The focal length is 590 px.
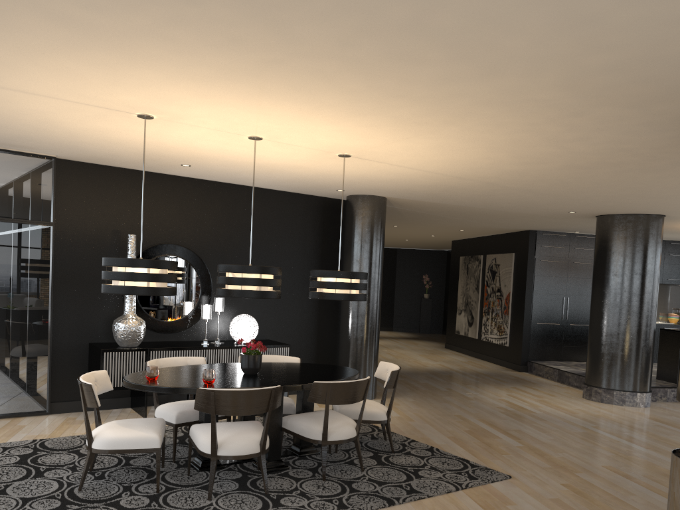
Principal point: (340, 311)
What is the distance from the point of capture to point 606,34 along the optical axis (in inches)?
102

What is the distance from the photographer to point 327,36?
108 inches

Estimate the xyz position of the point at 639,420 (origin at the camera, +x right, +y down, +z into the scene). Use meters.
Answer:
(3.84, 1.39, 7.51)

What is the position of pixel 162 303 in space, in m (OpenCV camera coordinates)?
(-2.10, -0.09, 6.92)

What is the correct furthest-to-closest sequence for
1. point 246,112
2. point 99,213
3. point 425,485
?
point 99,213
point 425,485
point 246,112

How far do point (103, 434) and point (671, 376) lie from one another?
8.71m

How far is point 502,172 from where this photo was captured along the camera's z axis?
228 inches

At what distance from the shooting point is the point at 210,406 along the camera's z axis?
407 cm

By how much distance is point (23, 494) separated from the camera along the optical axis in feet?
13.2

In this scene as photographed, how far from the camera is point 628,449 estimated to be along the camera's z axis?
606 cm

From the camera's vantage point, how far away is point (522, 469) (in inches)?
205

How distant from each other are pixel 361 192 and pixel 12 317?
4.25 meters

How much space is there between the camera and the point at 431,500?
435 cm

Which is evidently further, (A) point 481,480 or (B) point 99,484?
(A) point 481,480

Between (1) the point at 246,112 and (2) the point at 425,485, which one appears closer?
(1) the point at 246,112

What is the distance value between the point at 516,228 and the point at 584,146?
6.70 metres

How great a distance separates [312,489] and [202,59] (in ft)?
9.91

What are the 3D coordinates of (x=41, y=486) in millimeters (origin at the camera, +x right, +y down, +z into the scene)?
(-2136, 1254, 4194)

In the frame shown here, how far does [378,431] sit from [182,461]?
216cm

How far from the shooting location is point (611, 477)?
16.8ft

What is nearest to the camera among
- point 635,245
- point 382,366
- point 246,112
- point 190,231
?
point 246,112

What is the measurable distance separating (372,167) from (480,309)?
25.9 ft
